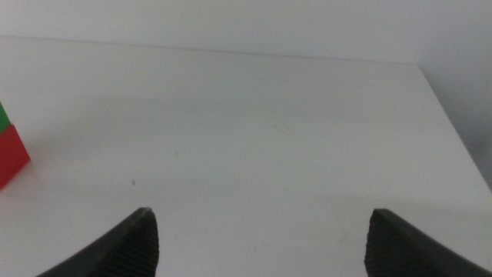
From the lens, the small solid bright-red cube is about 364 mm away.
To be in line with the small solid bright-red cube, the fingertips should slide 248 mm to the left.
